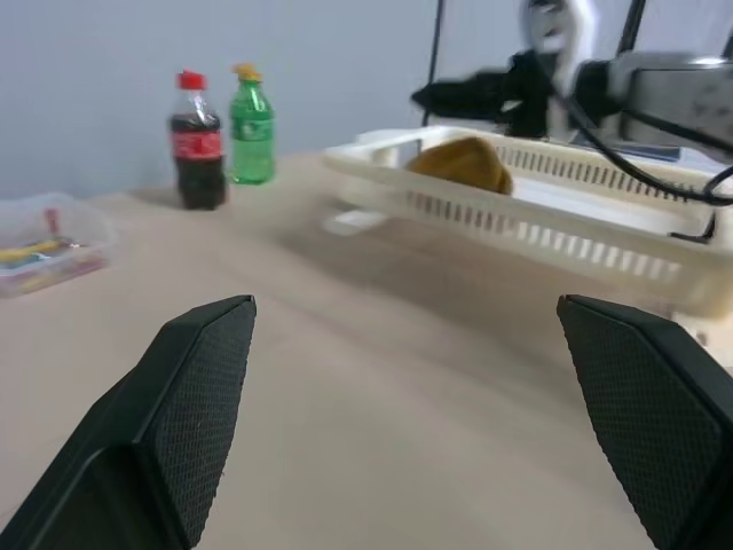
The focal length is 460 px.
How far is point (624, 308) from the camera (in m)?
0.08
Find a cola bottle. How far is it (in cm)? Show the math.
Pixel: (195, 120)
Edges: (190, 73), (203, 209)
Size in pixels = sqrt((203 - 190)^2 + (209 - 73)^2) = 137 px
Physical size: about 14.8 cm
Distance = focal length * physical size / size in pixels = 460 * 14.8 / 137 = 49.7 cm
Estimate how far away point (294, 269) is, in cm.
41.7
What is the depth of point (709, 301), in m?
0.30
